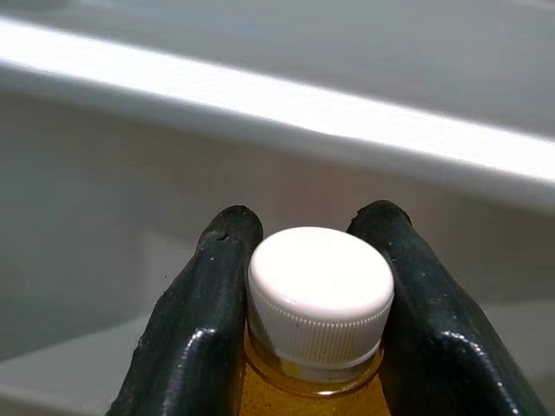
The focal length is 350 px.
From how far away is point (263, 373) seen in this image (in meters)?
0.068

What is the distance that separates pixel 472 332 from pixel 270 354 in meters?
0.035

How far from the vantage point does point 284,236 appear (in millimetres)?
74

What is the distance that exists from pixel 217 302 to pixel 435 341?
0.036 meters

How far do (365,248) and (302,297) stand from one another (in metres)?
0.019

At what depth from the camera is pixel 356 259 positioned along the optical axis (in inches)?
2.66

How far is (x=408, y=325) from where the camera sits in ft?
0.200

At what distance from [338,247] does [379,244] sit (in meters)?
0.011

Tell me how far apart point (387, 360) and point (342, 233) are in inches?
1.03

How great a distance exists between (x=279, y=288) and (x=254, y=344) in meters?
0.015

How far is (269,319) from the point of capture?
2.45 inches

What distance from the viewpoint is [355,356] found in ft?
0.204

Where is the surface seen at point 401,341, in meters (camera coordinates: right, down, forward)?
(0.023, 0.025, 0.062)

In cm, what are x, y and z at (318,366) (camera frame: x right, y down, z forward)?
(0.8, 2.9, 6.2)

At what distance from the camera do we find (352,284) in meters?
0.063

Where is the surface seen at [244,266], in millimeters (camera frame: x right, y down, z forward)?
(-6, 12, 70)

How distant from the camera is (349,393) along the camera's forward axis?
0.066 metres

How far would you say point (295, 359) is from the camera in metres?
0.062
